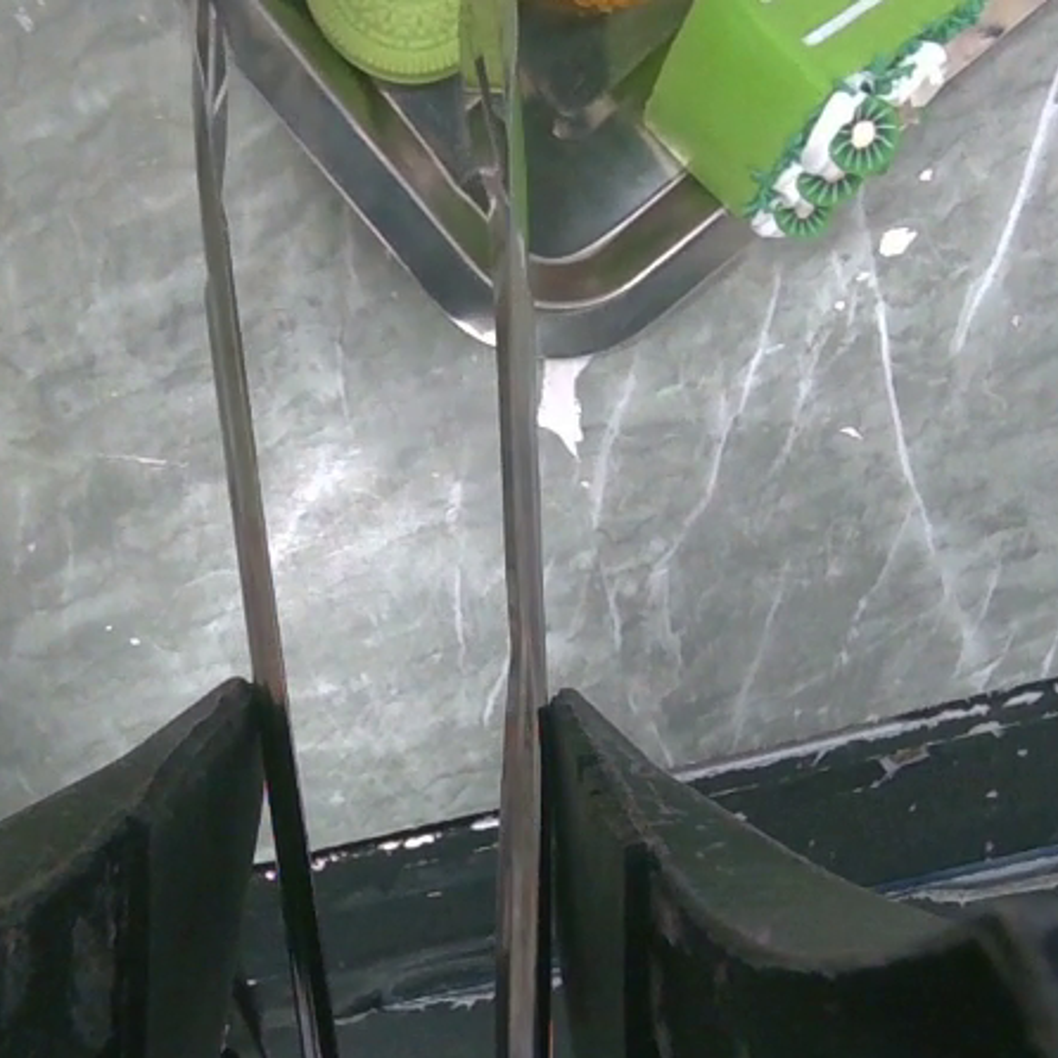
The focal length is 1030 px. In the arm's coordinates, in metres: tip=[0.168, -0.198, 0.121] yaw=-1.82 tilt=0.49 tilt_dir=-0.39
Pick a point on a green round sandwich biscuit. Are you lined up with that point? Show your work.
Green round sandwich biscuit: at (409, 46)
Where the gripper would land: (389, 464)
Gap right in the image ≈ 0.004 m
Gap up in the image ≈ 0.092 m
Image right, in the arm's axes = (cos(yaw), sin(yaw)) = (cos(-1.82), sin(-1.82)) = (-0.247, -0.969)
Image up, in the arm's axes = (-sin(yaw), cos(yaw)) = (0.969, -0.247)
Move = gap right × image right + gap up × image up = 0.004 × (-0.247, -0.969) + 0.092 × (0.969, -0.247) = (0.088, -0.027) m
New position = tip + move = (0.168, -0.198) + (0.088, -0.027) = (0.256, -0.225) m
Distance to move = √(0.088² + (-0.027)²) = 0.092 m
Lined up (within 0.02 m)? 0.092 ≥ 0.02, so no
